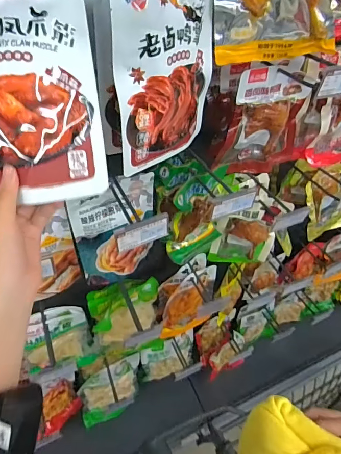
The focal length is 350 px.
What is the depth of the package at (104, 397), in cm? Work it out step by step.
Endpoints: (138, 352), (85, 427)
Real size ≈ 26.4 cm
Apparent size = √((138 − 85)² + (427 − 352)²) = 92 px
Depth = focal length × real size ÷ apparent size = 350 × 26.4 ÷ 92 = 100.4 cm
